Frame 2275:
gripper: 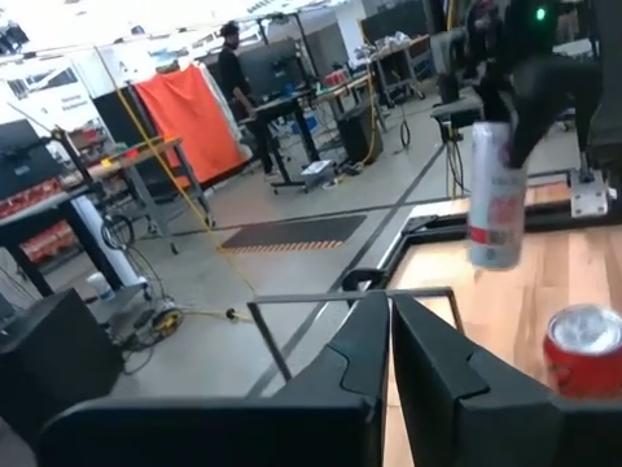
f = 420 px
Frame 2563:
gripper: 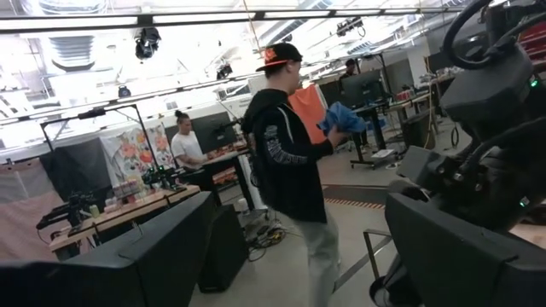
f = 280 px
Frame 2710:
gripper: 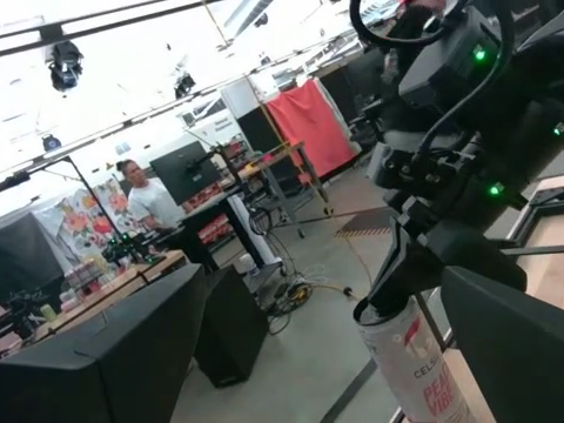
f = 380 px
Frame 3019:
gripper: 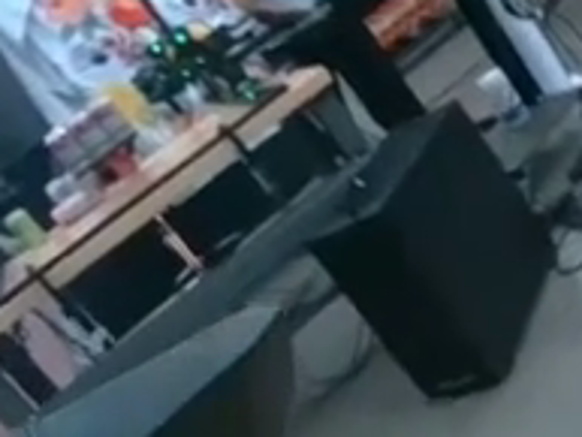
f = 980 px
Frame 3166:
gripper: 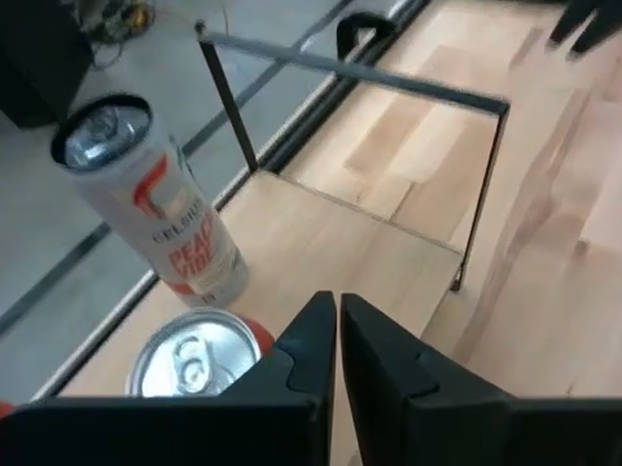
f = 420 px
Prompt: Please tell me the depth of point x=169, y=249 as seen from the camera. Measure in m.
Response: 0.24 metres

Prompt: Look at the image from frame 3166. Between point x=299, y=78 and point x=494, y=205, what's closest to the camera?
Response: point x=494, y=205

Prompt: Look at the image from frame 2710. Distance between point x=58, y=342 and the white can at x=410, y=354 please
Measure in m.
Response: 0.32 metres

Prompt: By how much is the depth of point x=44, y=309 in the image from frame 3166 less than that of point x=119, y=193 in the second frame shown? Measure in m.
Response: 1.28 metres

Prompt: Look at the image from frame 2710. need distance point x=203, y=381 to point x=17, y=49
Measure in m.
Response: 2.49 metres

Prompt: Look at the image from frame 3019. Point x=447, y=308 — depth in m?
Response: 2.40 metres

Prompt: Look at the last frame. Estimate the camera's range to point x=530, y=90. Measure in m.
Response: 0.45 metres

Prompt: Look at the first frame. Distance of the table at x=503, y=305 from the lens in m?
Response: 0.53 metres

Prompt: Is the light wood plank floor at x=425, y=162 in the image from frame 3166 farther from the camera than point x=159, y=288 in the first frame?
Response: no

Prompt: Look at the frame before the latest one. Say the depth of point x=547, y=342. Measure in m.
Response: 2.49 metres

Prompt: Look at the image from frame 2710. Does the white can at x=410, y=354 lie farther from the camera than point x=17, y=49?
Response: no

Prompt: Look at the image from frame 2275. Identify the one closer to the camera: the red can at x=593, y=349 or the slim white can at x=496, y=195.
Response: the red can

